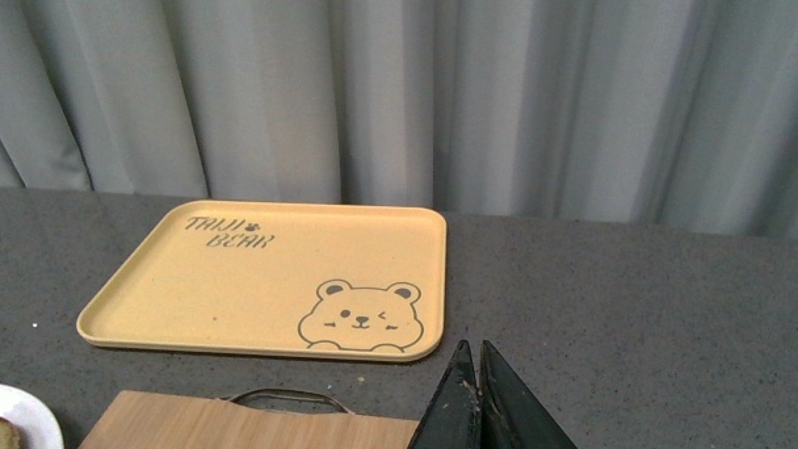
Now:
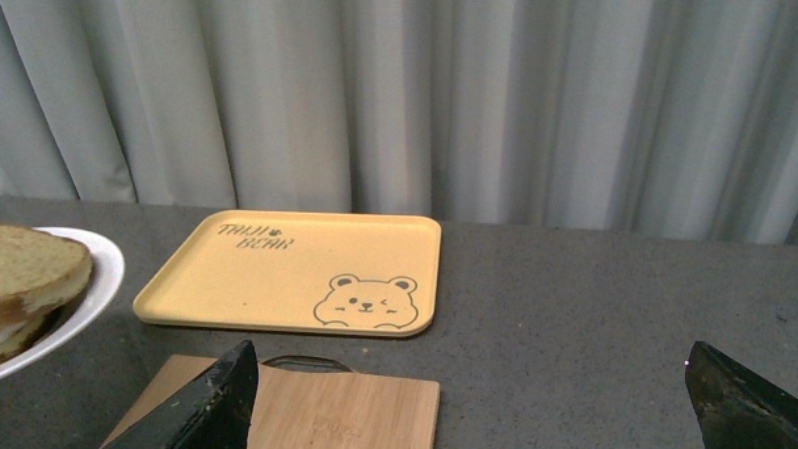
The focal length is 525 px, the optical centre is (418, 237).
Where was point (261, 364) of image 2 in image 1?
[233, 402]
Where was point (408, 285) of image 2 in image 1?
[411, 293]
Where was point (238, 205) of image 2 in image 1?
[209, 193]
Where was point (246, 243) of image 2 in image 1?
[217, 241]
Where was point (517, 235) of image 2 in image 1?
[532, 230]
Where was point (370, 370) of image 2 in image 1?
[368, 408]
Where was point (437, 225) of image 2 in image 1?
[441, 218]
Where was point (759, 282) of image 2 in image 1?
out of view
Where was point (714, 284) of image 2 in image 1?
[764, 289]
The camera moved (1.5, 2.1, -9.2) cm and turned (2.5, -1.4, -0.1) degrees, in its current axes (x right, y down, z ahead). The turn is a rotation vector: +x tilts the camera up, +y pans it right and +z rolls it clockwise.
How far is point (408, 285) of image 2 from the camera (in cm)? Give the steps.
Match in image 1: (411, 293)
Lens distortion: small
With the camera's turn undone = (411, 293) rotated by (-2.5, 1.4, 0.1) degrees = (424, 316)
Shift in y = 316 - 285 = 31 px
Pixels from centre = 316 - 237 = 79 px
Depth = (focal length * move down - pixels from centre * move ahead) / shift = (525 * 2.1 - 79 * (-9.2)) / 31 = (1102.5 - (-726.8)) / 31 = 1829.3 / 31 = 59.0 cm
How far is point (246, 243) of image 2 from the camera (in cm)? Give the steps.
Match in image 1: (217, 241)
Lens distortion: small
With the camera's turn undone = (217, 241) rotated by (-2.5, 1.4, 0.1) degrees = (231, 263)
Shift in y = 263 - 243 = 20 px
Pixels from centre = 263 - 237 = 26 px
Depth = (focal length * move down - pixels from centre * move ahead) / shift = (525 * 2.1 - 26 * (-9.2)) / 20 = (1102.5 - (-239.2)) / 20 = 1341.7 / 20 = 67.1 cm
